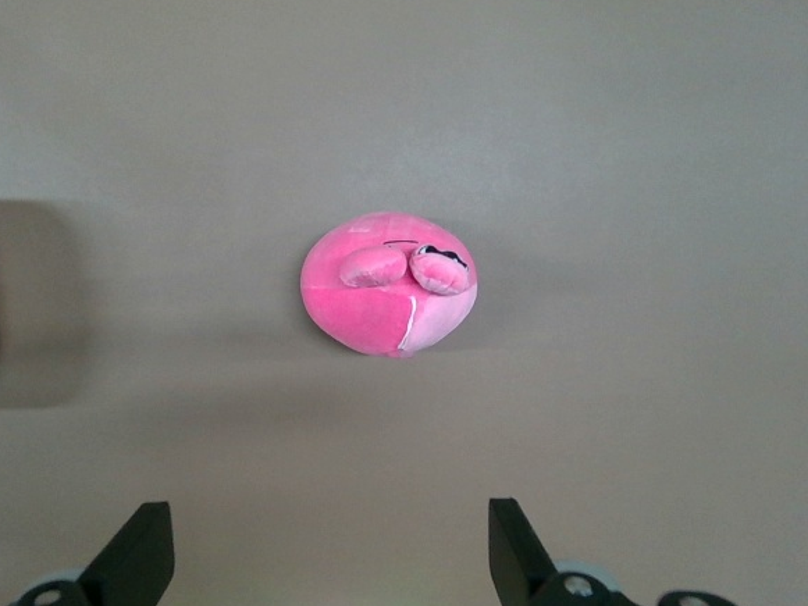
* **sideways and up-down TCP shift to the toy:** Right: 1 in, up: 2 in.
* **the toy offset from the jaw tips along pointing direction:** 14 in.
